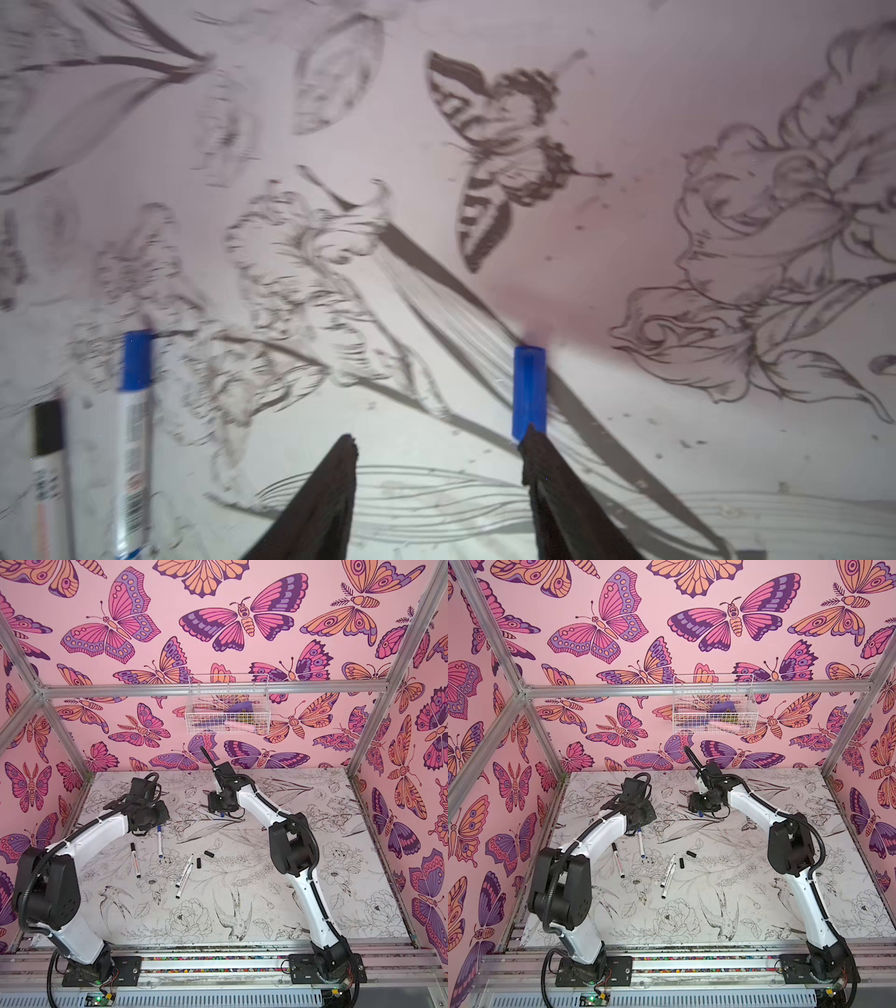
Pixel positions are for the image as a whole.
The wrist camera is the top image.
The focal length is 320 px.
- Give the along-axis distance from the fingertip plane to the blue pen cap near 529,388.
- 0.033 m or so.
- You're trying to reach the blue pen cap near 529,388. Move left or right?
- Right for the blue pen cap near 529,388.
